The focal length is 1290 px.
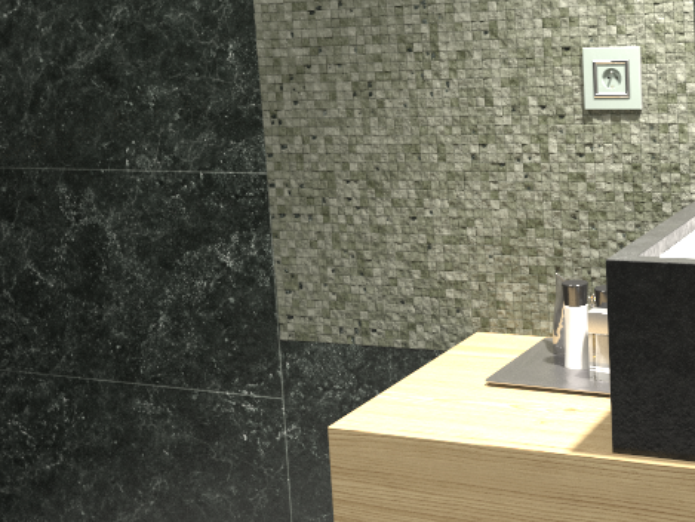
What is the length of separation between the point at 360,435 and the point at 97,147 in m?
1.33

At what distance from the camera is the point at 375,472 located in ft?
7.64

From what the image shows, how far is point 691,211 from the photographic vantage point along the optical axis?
2.40 m

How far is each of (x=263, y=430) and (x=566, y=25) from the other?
1273 millimetres

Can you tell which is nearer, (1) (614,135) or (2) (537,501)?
(2) (537,501)

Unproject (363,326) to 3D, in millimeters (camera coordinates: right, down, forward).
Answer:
(41, 151, 3041)

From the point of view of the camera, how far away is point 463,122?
2803 millimetres

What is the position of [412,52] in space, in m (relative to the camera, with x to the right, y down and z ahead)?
(0.14, -0.46, 2.82)

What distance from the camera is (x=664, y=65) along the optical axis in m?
2.55

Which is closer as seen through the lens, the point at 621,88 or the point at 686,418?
the point at 686,418

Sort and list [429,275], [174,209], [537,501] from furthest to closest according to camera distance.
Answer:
[174,209]
[429,275]
[537,501]

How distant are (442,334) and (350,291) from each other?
9.8 inches

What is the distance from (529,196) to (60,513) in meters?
1.66

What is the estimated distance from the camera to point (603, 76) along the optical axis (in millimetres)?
2613

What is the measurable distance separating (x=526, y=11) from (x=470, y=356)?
733 mm

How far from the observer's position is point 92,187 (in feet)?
11.0

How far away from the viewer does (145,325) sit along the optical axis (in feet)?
11.1

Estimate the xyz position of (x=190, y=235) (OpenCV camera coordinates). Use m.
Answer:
(-0.38, -0.07, 3.24)

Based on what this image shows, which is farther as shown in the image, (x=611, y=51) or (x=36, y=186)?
(x=36, y=186)

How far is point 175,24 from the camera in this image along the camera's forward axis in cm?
313

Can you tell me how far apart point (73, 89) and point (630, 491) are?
1868 mm

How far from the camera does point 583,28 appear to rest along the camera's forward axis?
8.59 feet

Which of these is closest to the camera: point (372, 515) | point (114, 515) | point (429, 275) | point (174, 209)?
point (372, 515)
